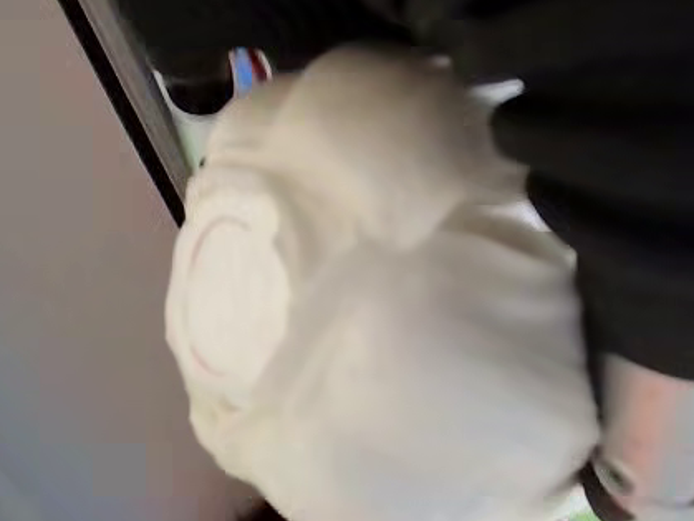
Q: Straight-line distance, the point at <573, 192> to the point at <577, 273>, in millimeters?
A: The distance is about 17 millimeters.
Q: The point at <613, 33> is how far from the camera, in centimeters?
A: Maybe 5.2 centimeters.
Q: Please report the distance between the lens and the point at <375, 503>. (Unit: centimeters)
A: About 8.4 centimeters from the camera.
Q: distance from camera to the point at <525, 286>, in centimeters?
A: The depth is 7.9 centimeters.
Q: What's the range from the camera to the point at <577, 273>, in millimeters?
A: Looks like 76 millimeters.
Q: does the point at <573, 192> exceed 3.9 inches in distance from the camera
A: No.
